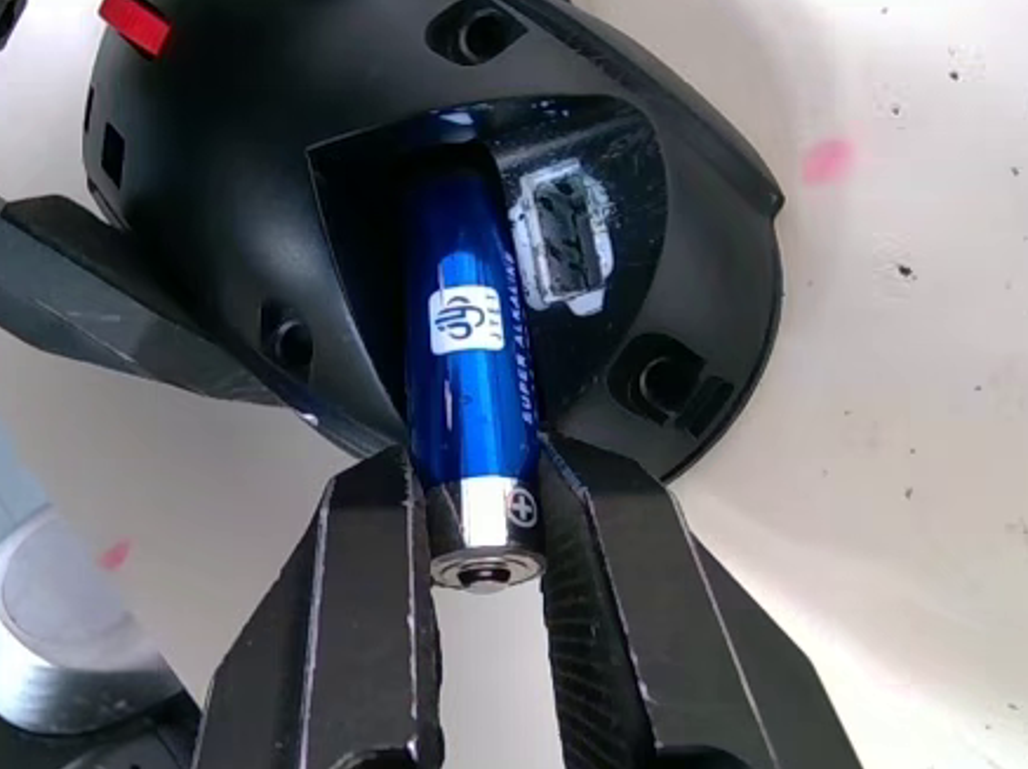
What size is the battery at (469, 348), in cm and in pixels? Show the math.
Actual span ≈ 5.1 cm
Endpoints: (463, 167), (479, 590)
Apparent span = √((479 − 463)² + (590 − 167)²) = 423 px
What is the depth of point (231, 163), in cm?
11.7
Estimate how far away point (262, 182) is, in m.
0.114
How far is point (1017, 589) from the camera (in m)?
0.095
